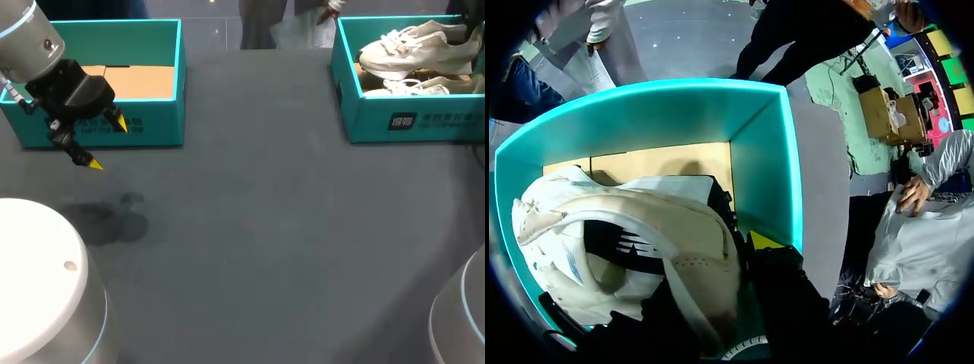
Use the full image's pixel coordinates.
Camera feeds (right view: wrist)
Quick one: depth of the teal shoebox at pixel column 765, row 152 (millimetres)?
121 mm from the camera.
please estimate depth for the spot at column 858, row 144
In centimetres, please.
About 143.4 cm from the camera.
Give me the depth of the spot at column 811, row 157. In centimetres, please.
I'd estimate 27.4 cm.
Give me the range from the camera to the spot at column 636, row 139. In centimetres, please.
The spot at column 636, row 139 sits about 14.6 cm away.
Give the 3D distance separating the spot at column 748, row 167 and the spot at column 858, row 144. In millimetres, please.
They're about 1934 mm apart.
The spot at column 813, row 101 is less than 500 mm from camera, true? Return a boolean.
false
